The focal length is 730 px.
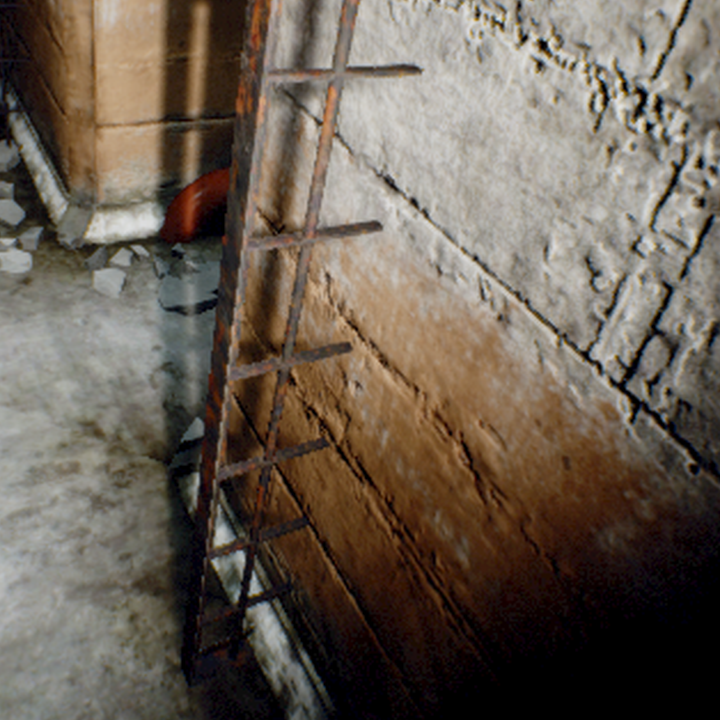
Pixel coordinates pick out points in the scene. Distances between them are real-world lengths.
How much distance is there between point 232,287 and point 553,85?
61cm

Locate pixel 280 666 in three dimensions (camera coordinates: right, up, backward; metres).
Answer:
(-0.24, -0.88, -2.21)

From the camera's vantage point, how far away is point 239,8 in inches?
134

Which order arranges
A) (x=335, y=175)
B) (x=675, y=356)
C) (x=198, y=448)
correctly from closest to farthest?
(x=675, y=356) < (x=335, y=175) < (x=198, y=448)

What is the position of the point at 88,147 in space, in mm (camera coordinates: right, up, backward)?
(-1358, 1061, -3470)

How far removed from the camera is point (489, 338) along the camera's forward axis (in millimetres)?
1207

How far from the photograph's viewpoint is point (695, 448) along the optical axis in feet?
3.10

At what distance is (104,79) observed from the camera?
328cm

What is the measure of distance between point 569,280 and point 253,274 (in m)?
1.07

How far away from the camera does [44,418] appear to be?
280 centimetres

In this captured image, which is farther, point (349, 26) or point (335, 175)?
point (335, 175)

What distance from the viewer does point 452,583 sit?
4.78 feet

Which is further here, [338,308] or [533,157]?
[338,308]

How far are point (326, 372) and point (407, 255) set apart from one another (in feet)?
1.48

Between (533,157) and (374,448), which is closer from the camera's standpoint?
(533,157)

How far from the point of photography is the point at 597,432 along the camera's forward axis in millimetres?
1068

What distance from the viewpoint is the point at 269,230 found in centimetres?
179

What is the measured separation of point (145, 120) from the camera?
352 centimetres

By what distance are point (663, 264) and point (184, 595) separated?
1959 millimetres

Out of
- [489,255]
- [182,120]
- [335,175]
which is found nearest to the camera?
[489,255]

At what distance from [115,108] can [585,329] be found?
3.04m

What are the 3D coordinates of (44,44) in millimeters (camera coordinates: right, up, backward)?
(-1627, 1628, -3524)

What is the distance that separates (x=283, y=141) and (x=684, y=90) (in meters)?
0.99
